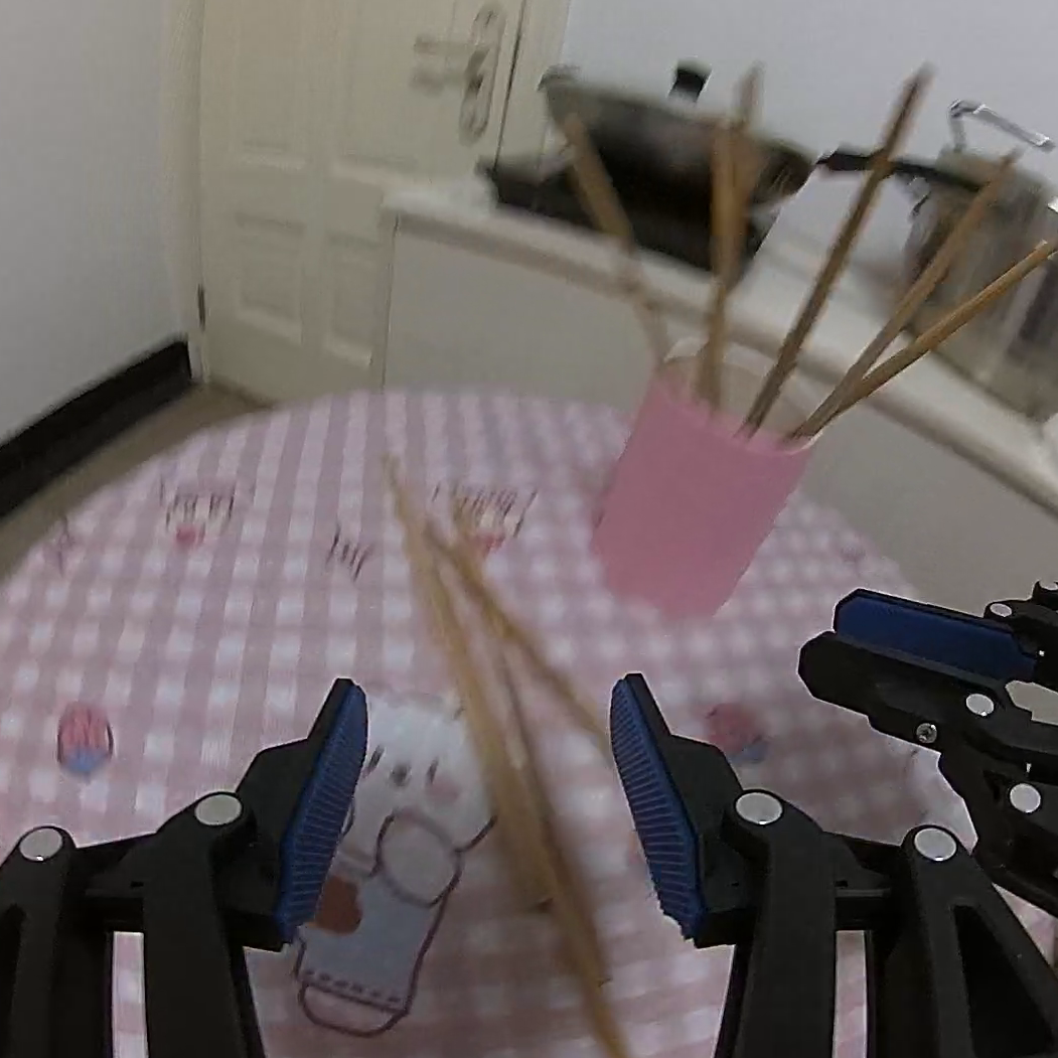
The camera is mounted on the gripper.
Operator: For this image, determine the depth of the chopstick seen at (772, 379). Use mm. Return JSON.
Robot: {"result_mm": 204}
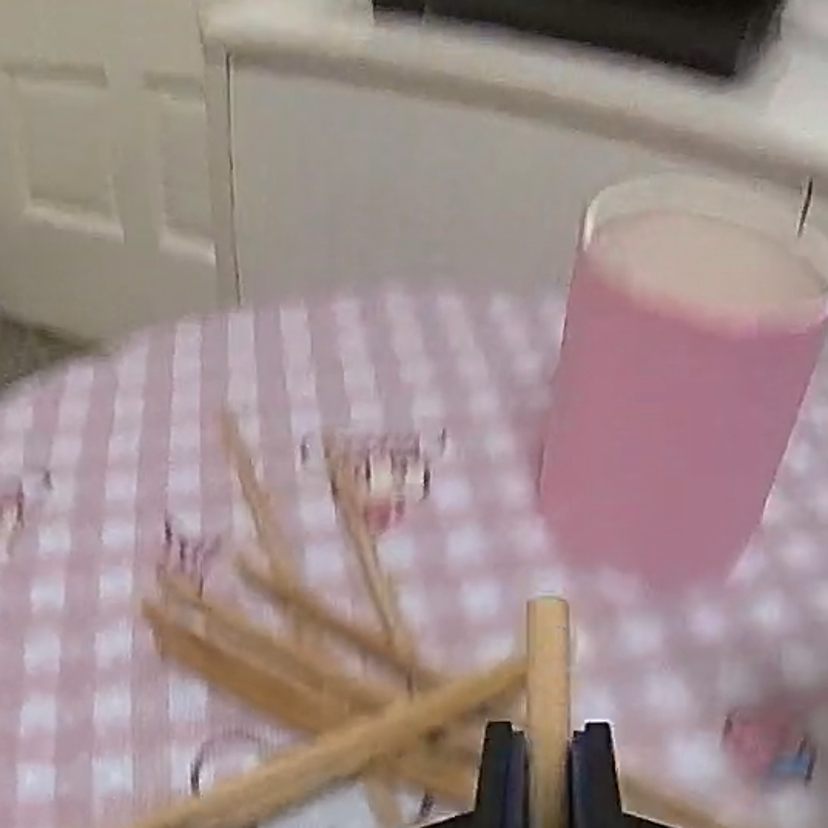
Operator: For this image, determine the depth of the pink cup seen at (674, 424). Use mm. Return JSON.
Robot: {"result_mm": 275}
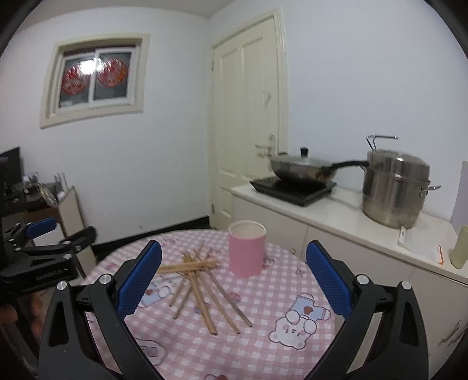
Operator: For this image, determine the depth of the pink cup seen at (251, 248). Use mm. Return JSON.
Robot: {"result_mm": 356}
